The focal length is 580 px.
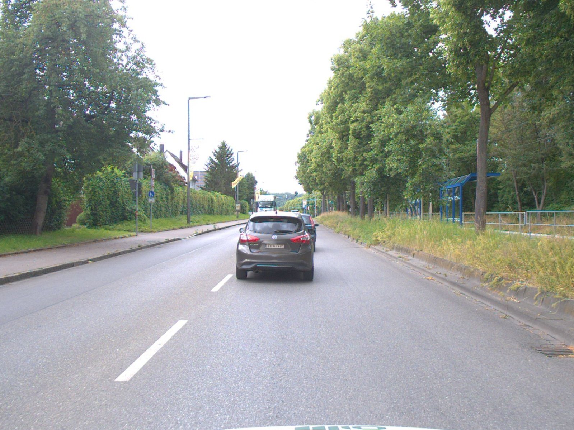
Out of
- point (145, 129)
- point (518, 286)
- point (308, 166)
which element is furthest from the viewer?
point (308, 166)

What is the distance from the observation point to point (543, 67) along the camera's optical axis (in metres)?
10.0

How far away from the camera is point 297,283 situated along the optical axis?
42.6 feet

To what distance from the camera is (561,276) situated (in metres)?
8.63

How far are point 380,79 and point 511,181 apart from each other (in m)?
42.2

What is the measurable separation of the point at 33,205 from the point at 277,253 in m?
19.3

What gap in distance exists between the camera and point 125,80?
2641cm

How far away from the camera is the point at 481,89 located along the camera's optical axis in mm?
17670

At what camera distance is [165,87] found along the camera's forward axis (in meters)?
28.6

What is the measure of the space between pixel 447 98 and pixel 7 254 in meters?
15.2

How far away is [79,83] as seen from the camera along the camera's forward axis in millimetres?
22142

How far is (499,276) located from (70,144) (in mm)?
19991

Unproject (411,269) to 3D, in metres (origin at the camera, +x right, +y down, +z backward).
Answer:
(3.54, 1.48, -16.33)

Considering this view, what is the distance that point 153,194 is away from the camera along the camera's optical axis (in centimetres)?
3886

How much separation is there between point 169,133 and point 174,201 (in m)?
27.6

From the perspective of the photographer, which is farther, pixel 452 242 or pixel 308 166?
pixel 308 166

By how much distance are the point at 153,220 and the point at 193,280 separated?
106ft

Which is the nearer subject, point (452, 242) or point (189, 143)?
point (452, 242)

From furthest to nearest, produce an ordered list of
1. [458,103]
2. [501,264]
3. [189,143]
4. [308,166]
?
[308,166] > [189,143] > [458,103] > [501,264]

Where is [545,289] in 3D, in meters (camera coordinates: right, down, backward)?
(4.07, 1.12, -8.98)

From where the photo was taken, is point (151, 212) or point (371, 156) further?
point (151, 212)

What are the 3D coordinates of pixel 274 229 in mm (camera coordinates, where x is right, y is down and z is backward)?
(-273, 301, -12562)

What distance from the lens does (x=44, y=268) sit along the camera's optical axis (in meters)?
15.5
